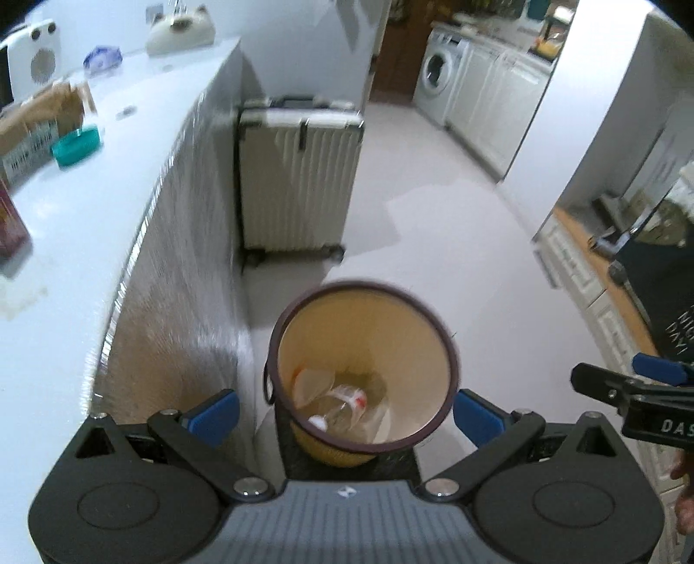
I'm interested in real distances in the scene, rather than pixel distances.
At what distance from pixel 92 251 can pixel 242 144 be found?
0.744m

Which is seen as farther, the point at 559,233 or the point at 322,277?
the point at 559,233

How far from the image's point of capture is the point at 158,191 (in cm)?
16.6

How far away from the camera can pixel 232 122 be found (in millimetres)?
607

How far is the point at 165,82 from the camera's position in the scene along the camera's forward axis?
1.041ft

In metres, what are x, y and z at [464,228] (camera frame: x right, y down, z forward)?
(0.564, -0.429, 1.453)

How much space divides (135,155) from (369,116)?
2.441 metres

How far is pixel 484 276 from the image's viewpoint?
4.213 feet

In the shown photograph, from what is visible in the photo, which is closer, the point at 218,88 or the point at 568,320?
the point at 218,88

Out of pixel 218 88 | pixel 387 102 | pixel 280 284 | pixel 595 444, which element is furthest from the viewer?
pixel 387 102

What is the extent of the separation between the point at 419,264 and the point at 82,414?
1.249 metres

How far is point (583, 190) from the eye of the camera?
1243 mm

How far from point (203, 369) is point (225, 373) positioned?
0.134 m

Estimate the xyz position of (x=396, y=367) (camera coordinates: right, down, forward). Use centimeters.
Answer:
(8.5, 8.6, 55.2)

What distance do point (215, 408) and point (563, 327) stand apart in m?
1.481

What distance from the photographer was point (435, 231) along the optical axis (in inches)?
55.07

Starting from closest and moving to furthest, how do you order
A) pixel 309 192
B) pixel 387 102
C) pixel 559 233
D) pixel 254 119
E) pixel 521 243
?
pixel 254 119, pixel 309 192, pixel 559 233, pixel 521 243, pixel 387 102

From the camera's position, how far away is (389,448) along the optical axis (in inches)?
13.15

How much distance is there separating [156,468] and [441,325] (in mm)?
421

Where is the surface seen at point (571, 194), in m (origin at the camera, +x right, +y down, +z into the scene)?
(1.135, -0.624, 1.267)

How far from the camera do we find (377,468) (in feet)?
1.894

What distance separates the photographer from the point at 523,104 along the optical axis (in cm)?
134.7

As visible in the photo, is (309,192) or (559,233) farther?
(559,233)
